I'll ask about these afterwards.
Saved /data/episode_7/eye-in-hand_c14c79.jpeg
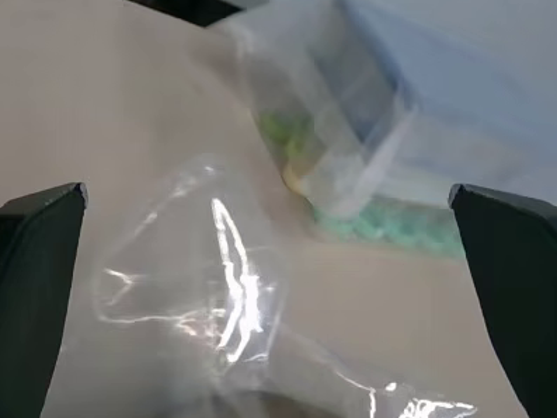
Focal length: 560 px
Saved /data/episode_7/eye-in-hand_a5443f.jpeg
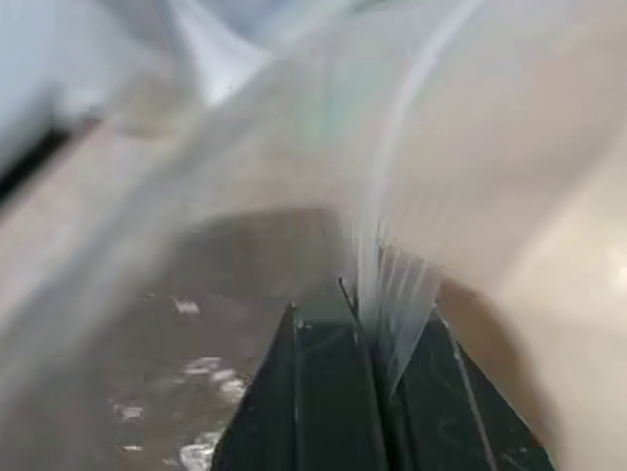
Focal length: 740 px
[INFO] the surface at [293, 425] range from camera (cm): 6.8
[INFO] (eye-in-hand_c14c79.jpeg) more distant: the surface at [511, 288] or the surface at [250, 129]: surface at [250, 129]
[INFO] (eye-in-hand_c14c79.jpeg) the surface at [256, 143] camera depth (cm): 41.4
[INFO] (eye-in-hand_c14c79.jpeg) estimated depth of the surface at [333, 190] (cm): 33.7
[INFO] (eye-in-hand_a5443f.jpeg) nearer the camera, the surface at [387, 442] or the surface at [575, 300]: surface at [387, 442]
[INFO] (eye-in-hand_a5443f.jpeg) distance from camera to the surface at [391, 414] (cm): 6.9
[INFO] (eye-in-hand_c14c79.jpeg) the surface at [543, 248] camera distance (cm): 8.0
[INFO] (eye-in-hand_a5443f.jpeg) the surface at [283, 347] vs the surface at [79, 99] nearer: surface at [283, 347]
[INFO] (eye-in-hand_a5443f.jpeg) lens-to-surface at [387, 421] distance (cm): 6.9
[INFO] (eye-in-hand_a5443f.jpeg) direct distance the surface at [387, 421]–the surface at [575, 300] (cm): 18.0
